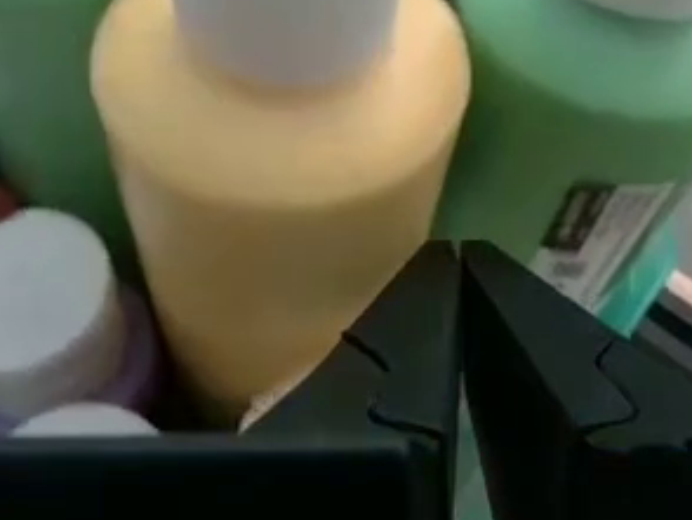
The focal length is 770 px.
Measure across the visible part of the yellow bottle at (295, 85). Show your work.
True size ~ 4.6 cm
Edges: (109, 139), (461, 38)
Size in the image = sqrt((461 - 109)**2 + (139 - 38)**2) = 366 px
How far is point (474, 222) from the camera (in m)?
0.125
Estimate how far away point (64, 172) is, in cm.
13.3
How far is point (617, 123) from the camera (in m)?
0.103
